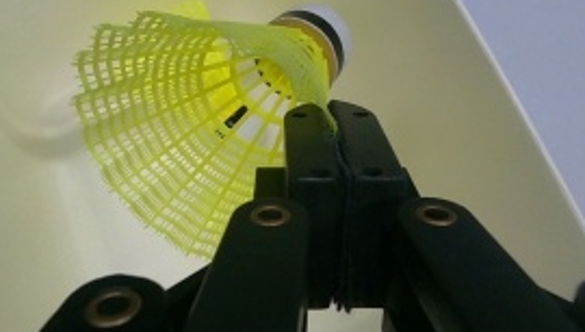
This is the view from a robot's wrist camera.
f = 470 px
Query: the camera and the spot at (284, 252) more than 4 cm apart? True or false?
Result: true
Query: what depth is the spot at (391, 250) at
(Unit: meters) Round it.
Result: Depth: 0.08 m.
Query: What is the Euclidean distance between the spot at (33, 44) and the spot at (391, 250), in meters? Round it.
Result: That's roughly 0.22 m.
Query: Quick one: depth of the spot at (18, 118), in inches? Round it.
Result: 10 in from the camera.
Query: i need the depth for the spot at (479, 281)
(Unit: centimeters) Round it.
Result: About 6 cm.
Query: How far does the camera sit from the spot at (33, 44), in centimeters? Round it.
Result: The camera is 23 cm from the spot at (33, 44).
